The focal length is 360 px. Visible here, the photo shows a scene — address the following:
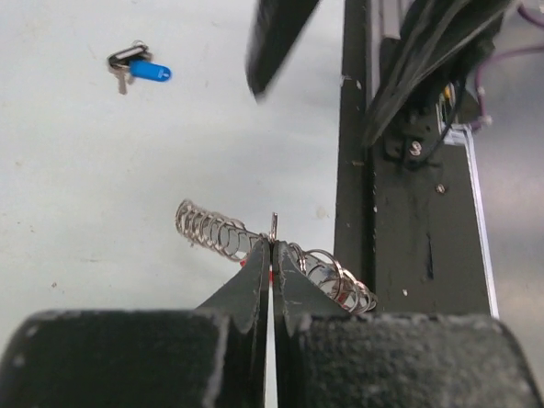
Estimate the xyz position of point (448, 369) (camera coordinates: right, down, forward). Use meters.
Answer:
(0.016, 0.015, 0.031)

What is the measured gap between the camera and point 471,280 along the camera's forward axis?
360 mm

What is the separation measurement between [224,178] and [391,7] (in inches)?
15.33

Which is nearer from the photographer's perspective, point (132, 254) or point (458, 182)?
point (132, 254)

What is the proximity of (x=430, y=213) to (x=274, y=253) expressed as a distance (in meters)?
0.308

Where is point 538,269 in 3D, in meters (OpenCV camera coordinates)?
(0.285, 0.070, 0.377)

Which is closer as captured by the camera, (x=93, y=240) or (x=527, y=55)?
(x=93, y=240)

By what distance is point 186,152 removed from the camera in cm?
38.4

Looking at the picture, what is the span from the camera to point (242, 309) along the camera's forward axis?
8.1 centimetres

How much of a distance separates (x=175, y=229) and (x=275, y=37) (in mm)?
264

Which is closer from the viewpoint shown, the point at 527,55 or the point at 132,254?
the point at 132,254

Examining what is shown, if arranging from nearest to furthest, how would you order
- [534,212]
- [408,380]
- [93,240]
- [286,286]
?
[408,380] → [286,286] → [93,240] → [534,212]

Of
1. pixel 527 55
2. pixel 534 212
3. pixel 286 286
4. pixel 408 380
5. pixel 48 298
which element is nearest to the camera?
pixel 408 380

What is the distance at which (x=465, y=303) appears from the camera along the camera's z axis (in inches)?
13.70

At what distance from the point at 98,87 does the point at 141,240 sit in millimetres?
193

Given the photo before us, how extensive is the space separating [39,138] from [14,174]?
0.045 m

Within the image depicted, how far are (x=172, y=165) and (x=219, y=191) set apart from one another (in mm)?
57

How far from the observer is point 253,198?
0.371 metres

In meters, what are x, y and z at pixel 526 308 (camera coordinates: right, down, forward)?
(0.257, 0.106, 0.357)

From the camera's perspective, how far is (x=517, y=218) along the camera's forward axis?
0.403 meters

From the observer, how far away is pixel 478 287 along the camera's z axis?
35.8 centimetres

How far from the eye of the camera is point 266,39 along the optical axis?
0.108m

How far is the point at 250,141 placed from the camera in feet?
1.315
